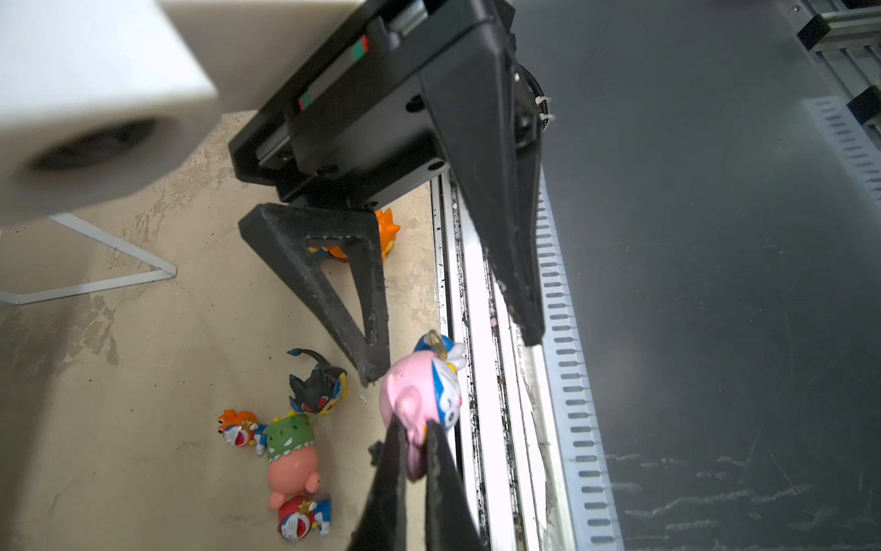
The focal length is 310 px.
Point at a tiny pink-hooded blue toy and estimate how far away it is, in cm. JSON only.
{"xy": [419, 390], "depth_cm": 9.8}
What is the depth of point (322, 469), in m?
0.294
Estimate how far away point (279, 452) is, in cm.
26.5
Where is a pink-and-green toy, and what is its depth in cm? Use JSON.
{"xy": [290, 453], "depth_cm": 26.6}
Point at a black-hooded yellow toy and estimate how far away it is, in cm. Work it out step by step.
Pixel: (317, 386)
Opposite edges: (289, 382), (345, 381)
Size in the image = √((345 − 289)² + (382 − 381)²) = 56 px
Real size ≈ 4.6 cm
Distance = focal length × real size / size in the image = 310 × 4.6 / 56 = 25.5 cm
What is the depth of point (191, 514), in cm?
28.8
